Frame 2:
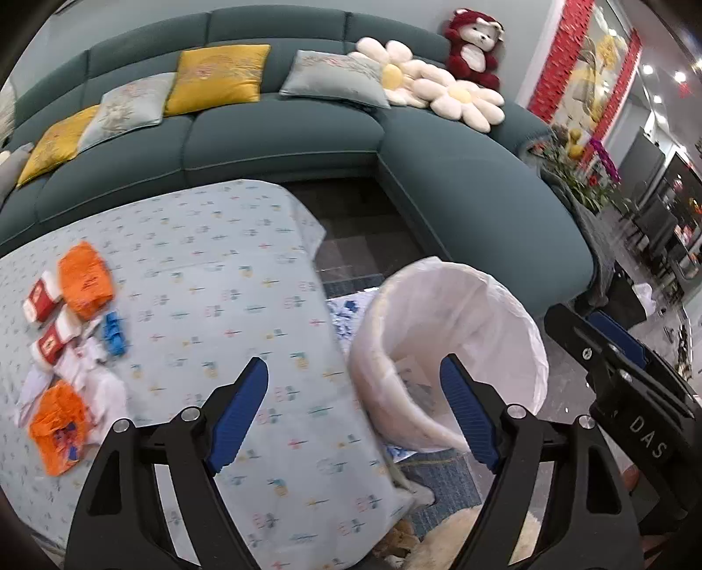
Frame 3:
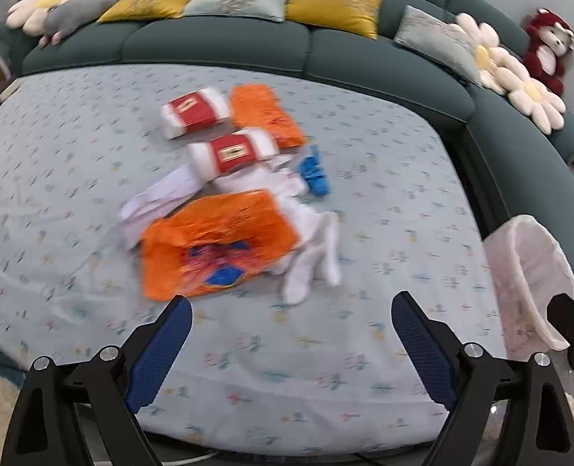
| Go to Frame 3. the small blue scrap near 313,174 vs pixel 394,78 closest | The small blue scrap near 313,174. |
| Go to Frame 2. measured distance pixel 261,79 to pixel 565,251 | 129.2 cm. |
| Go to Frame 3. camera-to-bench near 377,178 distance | 36.4 cm. |
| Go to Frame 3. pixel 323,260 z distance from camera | 26.8 cm. |
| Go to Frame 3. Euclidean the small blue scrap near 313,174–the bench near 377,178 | 10.4 cm. |
